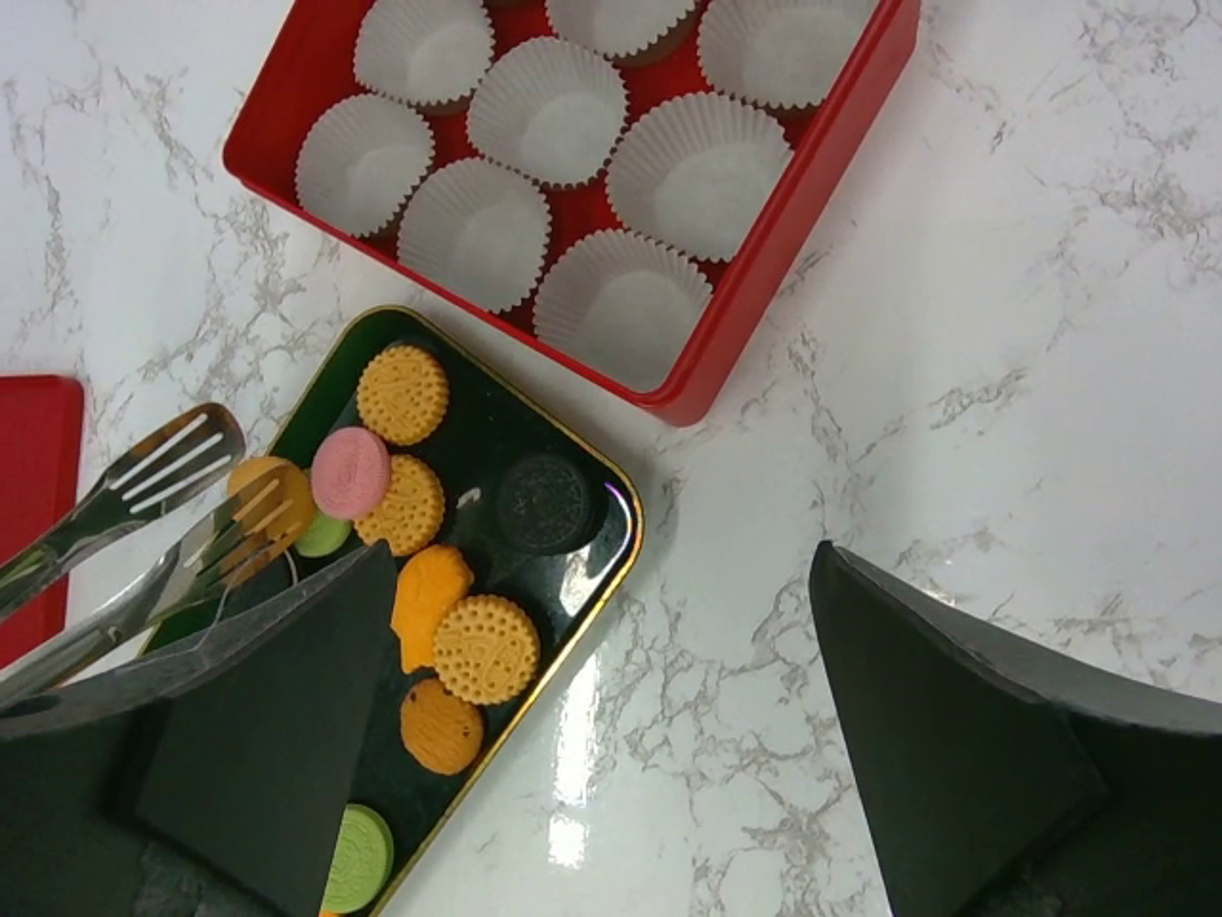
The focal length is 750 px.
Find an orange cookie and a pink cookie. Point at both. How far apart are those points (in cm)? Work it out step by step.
Orange cookie: at (440, 725), depth ≈ 33.8 cm
Pink cookie: at (350, 472), depth ≈ 35.1 cm
Difference across the image ≈ 12.3 cm
Depth difference = 35.1 - 33.8 = 1.3 cm
Distance = √(difference across the image² + depth difference²) = √(12.3² + 1.3²) = 12.4 cm
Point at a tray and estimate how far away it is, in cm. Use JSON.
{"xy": [493, 425], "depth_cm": 35.1}
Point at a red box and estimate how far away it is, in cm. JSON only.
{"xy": [308, 77], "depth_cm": 35.7}
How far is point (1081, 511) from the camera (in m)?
0.28
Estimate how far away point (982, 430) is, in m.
0.29
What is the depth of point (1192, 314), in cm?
27.2
